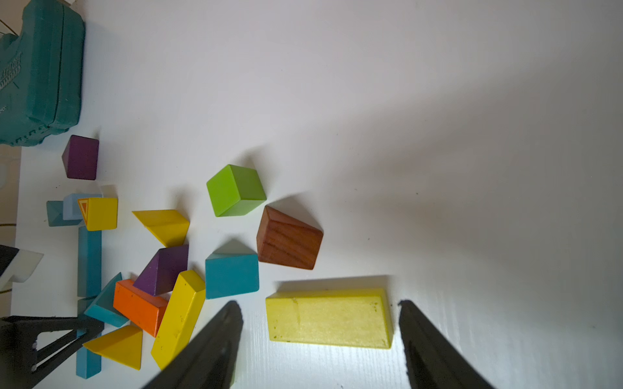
> I want the depth gap: how far behind pixel x=407, y=129 is pixel x=165, y=347?
A. 0.069 m
B. 0.127 m
C. 0.037 m
D. 0.020 m
A. 0.069 m
> Report the depth value at pixel x=83, y=255.
A. 0.301 m
B. 2.752 m
C. 0.630 m
D. 1.317 m
A. 0.301 m
> Could you estimate how far pixel x=209, y=99 is from the camera?
A. 0.228 m
B. 0.486 m
C. 0.709 m
D. 0.333 m
A. 0.228 m
> Looking at this photo, what's the depth of pixel x=127, y=100?
A. 0.609 m
B. 0.299 m
C. 0.147 m
B. 0.299 m
> I'd like the distance from the camera to pixel x=280, y=99.
A. 0.098 m
B. 0.189 m
B. 0.189 m
> What is the direct line distance between pixel x=165, y=347 and pixel x=127, y=100?
A. 0.295 m
B. 0.137 m
A. 0.295 m
> i need the depth for pixel x=168, y=116
A. 0.135 m
B. 0.256 m
B. 0.256 m
> Estimate how far pixel x=83, y=255 lies from pixel x=168, y=116 in the physical scene.
A. 0.109 m
B. 0.158 m
C. 0.328 m
D. 0.227 m
D. 0.227 m
